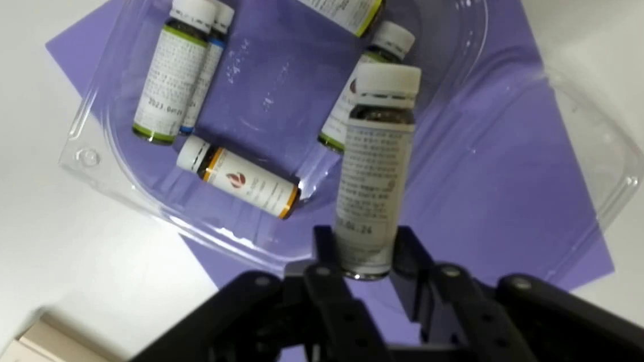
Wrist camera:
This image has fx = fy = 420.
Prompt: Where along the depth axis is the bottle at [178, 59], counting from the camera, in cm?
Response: about 21.9 cm

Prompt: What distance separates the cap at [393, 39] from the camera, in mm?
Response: about 233 mm

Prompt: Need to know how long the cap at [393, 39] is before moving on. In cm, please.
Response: about 2.2 cm

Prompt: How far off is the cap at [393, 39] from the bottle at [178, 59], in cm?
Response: about 11.8 cm

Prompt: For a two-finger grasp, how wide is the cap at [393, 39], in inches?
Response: about 0.6 in

